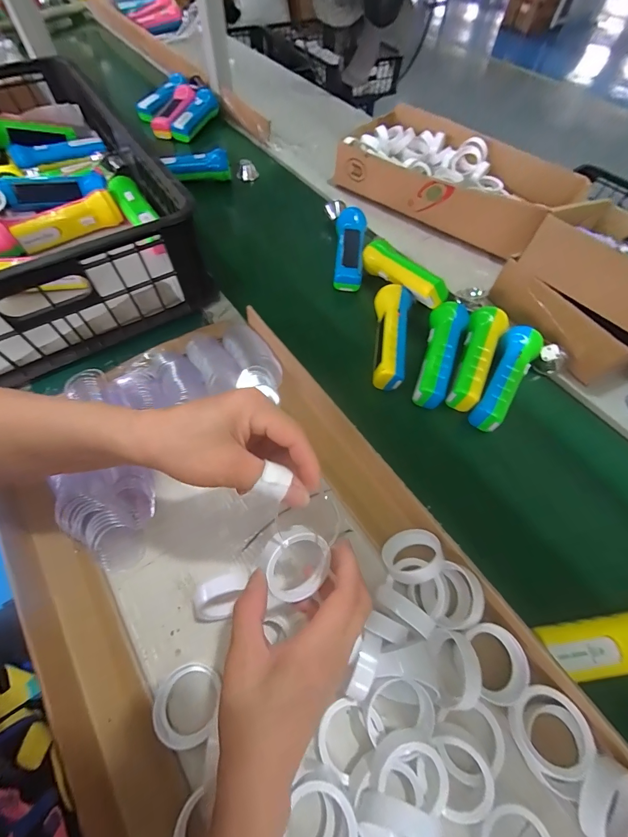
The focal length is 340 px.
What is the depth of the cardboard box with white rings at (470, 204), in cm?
63.3
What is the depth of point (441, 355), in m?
0.435
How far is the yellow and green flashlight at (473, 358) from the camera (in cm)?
45.8
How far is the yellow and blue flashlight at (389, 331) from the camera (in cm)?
46.7
